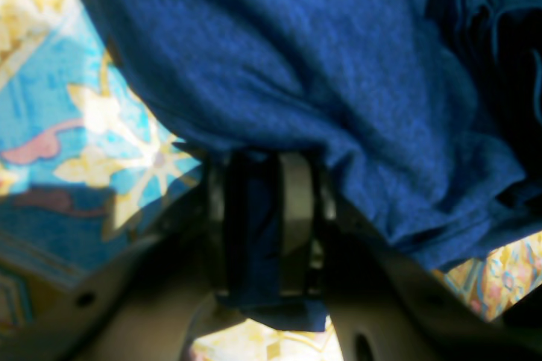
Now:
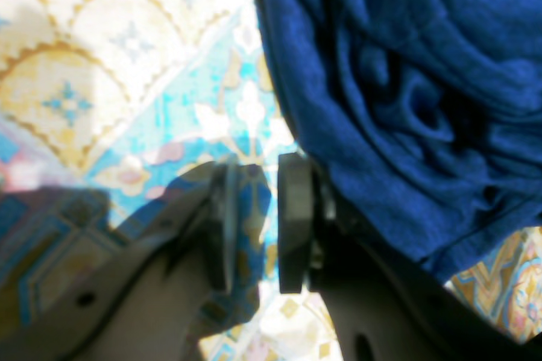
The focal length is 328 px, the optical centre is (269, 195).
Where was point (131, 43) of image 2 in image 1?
out of view
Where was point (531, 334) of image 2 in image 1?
[508, 303]
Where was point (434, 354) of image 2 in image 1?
on the gripper
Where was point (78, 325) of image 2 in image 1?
on the gripper
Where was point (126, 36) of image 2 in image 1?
out of view
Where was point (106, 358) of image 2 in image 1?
on the gripper
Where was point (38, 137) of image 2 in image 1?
out of view
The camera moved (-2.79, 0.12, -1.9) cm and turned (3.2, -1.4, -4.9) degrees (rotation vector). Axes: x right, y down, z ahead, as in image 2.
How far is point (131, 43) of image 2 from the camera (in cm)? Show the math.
Same point in image 1: out of view, so can't triangulate
Depth ≈ 10.7 cm
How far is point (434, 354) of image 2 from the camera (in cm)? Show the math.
Same point in image 1: it moves with the camera, so can't triangulate
Depth ≈ 5.3 cm
